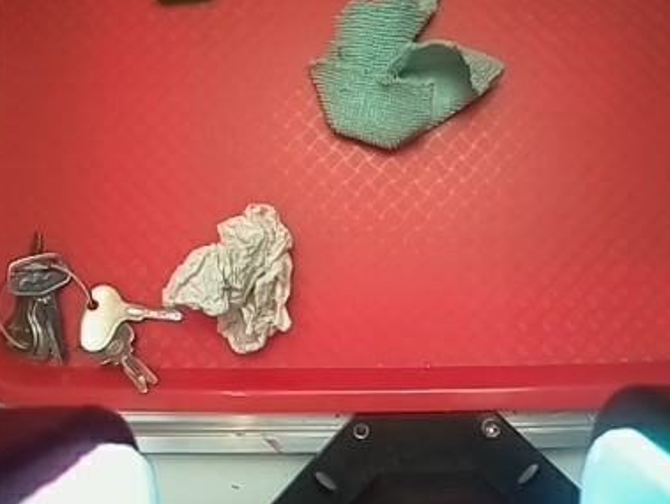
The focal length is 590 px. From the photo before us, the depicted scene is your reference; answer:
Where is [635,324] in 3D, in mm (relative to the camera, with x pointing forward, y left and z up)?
(294, -154, -37)

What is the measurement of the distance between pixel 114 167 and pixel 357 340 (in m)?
0.155

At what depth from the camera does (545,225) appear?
29.8 centimetres

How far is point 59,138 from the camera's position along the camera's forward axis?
11.98 inches

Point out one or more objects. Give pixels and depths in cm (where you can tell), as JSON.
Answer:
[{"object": "cloth", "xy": [391, 85], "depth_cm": 29.6}, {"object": "tray", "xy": [340, 386]}, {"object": "white bunched wad", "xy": [241, 274], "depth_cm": 28.7}]

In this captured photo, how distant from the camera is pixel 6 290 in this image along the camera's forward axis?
30.1cm

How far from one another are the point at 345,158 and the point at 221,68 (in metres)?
0.082

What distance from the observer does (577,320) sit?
0.294 m

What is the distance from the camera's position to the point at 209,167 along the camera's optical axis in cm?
30.2

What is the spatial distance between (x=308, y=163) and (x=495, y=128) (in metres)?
0.100

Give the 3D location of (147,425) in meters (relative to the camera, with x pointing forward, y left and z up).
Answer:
(0.305, 0.098, -0.090)

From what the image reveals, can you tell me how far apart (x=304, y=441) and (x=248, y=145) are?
0.155 m

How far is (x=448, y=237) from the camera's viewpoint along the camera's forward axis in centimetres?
29.8

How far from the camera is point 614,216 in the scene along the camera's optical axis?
298 mm

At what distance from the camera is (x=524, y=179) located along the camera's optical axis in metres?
0.300
